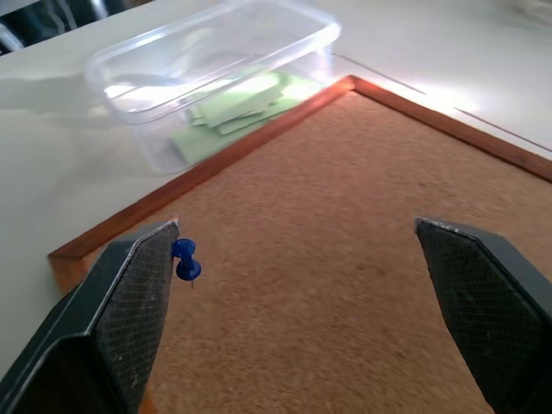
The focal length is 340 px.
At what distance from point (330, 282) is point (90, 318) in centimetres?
14.5

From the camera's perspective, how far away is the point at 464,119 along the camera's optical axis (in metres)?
0.267

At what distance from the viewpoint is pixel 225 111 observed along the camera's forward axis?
31.7 centimetres

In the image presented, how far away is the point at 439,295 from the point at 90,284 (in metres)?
0.083

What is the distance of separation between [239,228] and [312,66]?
0.682 ft

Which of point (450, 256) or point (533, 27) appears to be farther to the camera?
point (533, 27)

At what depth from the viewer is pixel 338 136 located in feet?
0.879

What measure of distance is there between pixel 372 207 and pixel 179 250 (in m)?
0.147

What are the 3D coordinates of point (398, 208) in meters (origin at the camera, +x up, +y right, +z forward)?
(-0.001, 0.079, 0.211)

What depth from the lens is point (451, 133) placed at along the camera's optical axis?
0.814 ft

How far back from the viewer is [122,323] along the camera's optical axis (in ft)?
0.206

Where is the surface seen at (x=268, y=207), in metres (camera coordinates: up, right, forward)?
(0.000, -0.002, 0.231)

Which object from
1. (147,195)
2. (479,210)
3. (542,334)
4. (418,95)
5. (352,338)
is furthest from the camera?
(418,95)

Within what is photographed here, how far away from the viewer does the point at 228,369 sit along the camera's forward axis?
0.540ft

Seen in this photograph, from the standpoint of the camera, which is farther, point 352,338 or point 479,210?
point 479,210

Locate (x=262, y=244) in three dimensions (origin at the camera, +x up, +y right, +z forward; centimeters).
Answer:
(-2.3, -0.5, 21.2)

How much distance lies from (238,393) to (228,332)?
3.0 cm

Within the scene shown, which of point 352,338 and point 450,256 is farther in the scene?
point 352,338

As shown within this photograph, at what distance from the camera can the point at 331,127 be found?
0.278m

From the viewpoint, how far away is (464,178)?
0.219 metres

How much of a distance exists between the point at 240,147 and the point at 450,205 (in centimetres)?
15.5

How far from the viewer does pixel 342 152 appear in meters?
0.255

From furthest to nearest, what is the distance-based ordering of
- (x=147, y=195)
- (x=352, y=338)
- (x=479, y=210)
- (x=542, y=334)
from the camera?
(x=147, y=195) → (x=479, y=210) → (x=352, y=338) → (x=542, y=334)
